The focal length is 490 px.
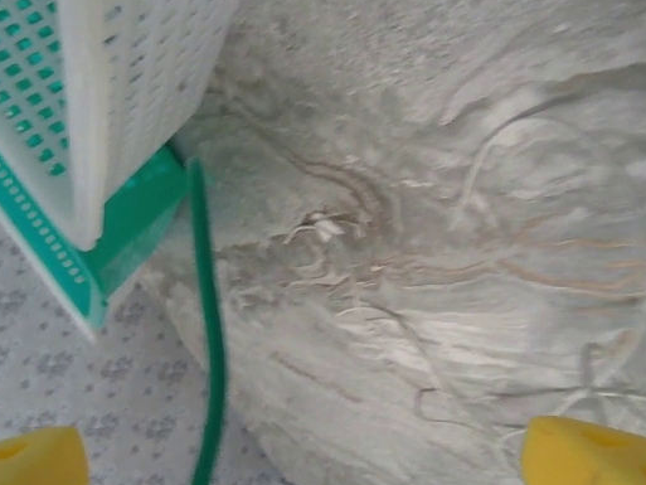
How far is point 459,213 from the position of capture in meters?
0.20

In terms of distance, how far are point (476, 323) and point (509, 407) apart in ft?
0.17

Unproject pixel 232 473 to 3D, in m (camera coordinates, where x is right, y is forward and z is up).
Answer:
(-0.146, 0.768, -0.370)

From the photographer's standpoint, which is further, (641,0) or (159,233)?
(159,233)

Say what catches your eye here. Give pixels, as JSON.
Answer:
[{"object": "green cable", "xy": [217, 372]}]

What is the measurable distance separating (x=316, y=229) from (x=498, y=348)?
116 millimetres

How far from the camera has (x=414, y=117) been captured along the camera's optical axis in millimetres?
191

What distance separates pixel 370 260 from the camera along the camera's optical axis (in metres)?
0.26

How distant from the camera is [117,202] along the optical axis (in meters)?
0.32

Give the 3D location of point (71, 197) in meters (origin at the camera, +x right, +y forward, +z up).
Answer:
(-0.142, 0.270, 0.026)

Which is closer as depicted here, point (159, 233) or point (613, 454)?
point (613, 454)

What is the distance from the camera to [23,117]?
10.77 inches

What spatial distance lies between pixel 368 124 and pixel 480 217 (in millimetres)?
60

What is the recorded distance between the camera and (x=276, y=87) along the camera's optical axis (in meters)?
0.24

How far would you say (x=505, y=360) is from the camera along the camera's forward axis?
0.753ft

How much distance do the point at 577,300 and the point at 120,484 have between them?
0.73 meters

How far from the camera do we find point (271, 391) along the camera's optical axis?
0.54 meters

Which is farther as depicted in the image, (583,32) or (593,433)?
(583,32)
